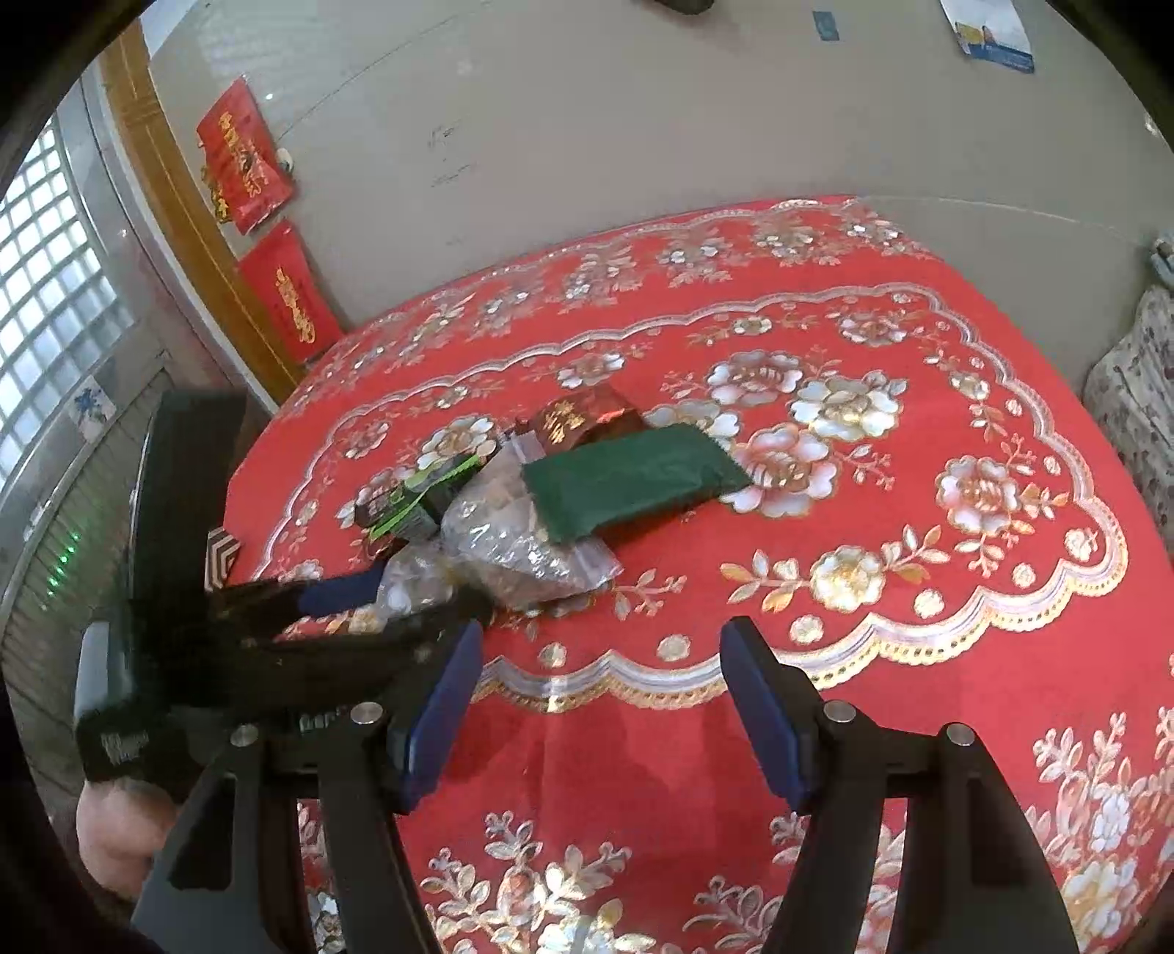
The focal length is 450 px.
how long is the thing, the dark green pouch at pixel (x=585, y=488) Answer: 93 millimetres.
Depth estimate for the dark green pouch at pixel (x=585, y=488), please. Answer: 199 millimetres.
